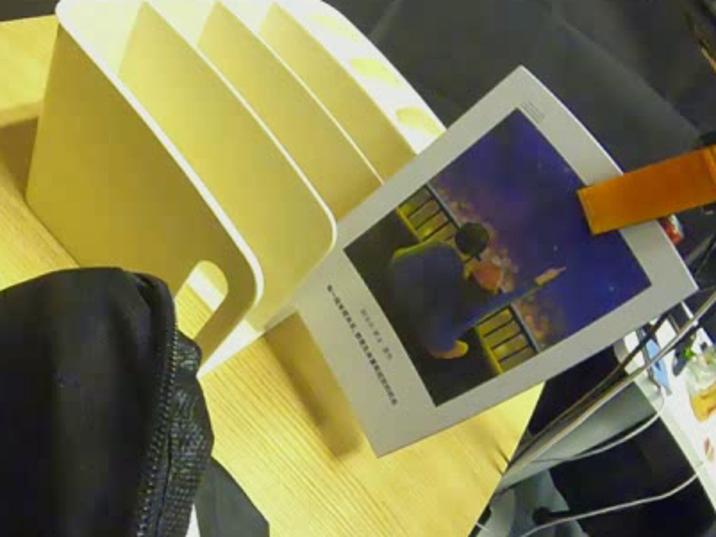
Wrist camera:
**Question:** Give the depth of pixel (407, 527) relative to the camera.
A) 407 mm B) 200 mm
**Answer:** A

**Question:** Where along the depth axis is the cream bookshelf at (188, 170), counting from the camera?
A) 279 mm B) 150 mm
**Answer:** A

**Question:** Quick one: how much further out is pixel (399, 480) than pixel (172, 190)?
A) 140 mm B) 232 mm
**Answer:** A

**Question:** Give me the depth of pixel (381, 330).
A) 371 mm B) 182 mm
**Answer:** A

**Question:** Given 780 mm, is pixel (381, 429) nearer the camera than that?
A) No B) Yes
**Answer:** B

